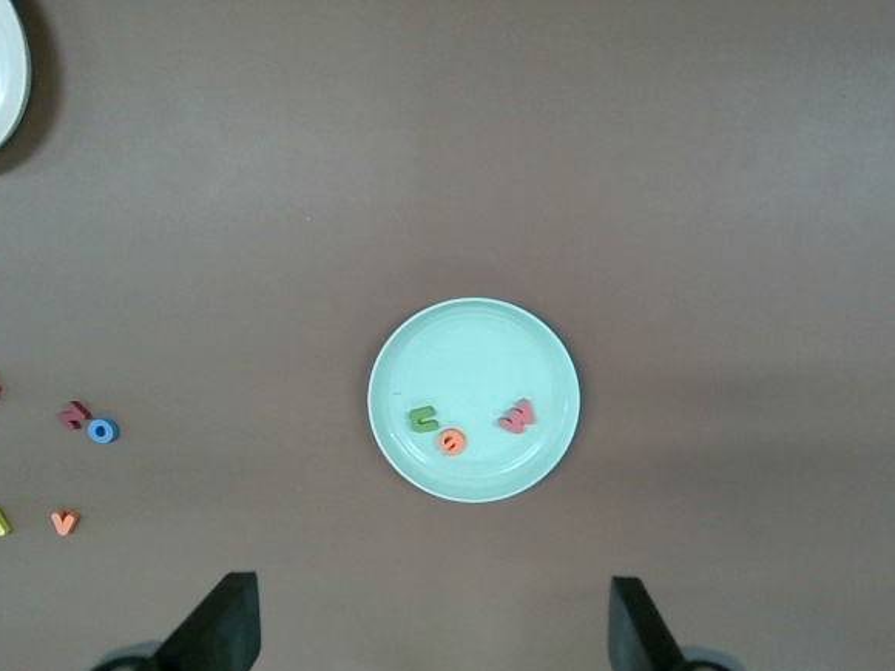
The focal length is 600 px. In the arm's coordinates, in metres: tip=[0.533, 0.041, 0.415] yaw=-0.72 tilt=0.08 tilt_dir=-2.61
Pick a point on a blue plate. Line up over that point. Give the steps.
Blue plate: at (469, 355)
Spot straight below the gripper: (473, 353)
Error right in the picture ≈ -0.004 m
Error up in the picture ≈ -0.002 m
Picture right, in the arm's axes = (cos(yaw), sin(yaw)) = (cos(-0.72), sin(-0.72)) = (0.752, -0.659)
Picture up, in the arm's axes = (-sin(yaw), cos(yaw)) = (0.659, 0.752)
Move = error right * picture right + error up * picture up = -0.004 * (0.752, -0.659) + (-0.002) * (0.659, 0.752) = (-0.004, 0.001) m
Goal = tip + move = (0.533, 0.041) + (-0.004, 0.001) = (0.529, 0.042) m
Distance to move = sqrt((-0.004)^2 + 0.001^2) = 0.004 m
Lined up to begin with (within 0.02 m)? 0.004 < 0.02, so yes
